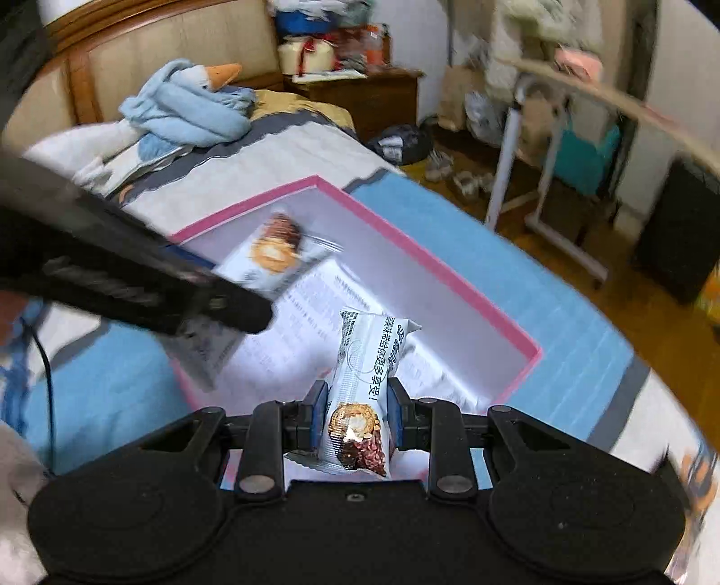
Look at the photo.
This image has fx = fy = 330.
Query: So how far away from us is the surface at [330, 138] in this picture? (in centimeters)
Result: 69.8 cm from the camera.
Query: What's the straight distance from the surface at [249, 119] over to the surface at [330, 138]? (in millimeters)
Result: Straight line: 295 mm.
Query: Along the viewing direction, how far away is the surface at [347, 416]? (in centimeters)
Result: I'd estimate 12.4 cm.
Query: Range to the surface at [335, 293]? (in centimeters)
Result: Depth: 37.7 cm.
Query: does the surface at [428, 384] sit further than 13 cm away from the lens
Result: Yes.
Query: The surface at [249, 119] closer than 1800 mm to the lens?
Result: Yes.
